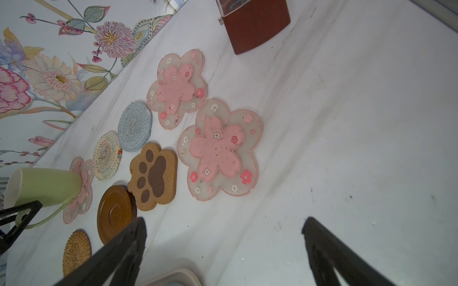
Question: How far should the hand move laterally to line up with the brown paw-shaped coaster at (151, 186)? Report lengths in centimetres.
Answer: 12.7 centimeters to the left

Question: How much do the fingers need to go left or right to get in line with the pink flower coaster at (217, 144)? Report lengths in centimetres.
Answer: 0.6 centimeters to the left

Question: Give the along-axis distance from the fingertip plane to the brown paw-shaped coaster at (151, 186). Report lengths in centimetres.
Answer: about 16.3 centimeters

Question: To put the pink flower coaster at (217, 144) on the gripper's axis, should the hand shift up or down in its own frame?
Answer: down

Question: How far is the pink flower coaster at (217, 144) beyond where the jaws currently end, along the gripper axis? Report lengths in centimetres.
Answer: about 16.2 centimeters

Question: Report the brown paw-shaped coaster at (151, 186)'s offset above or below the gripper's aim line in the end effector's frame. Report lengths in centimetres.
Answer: 12.2 centimeters down

